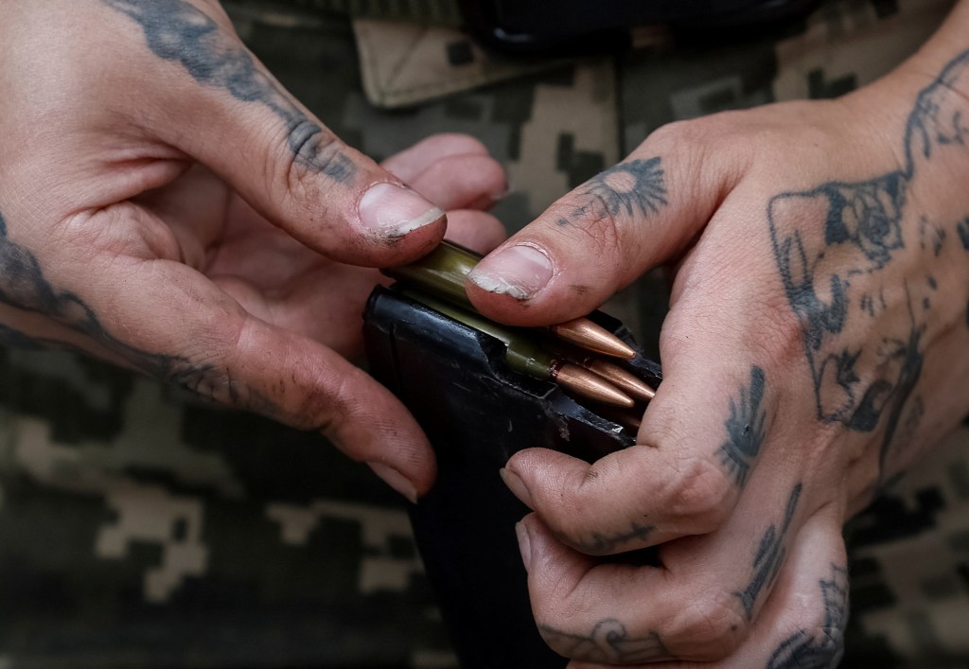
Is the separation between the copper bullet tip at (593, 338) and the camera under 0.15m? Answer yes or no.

no

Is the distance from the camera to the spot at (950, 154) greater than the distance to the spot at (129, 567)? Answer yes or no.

no

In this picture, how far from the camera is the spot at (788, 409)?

0.313m

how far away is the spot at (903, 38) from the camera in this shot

0.390m

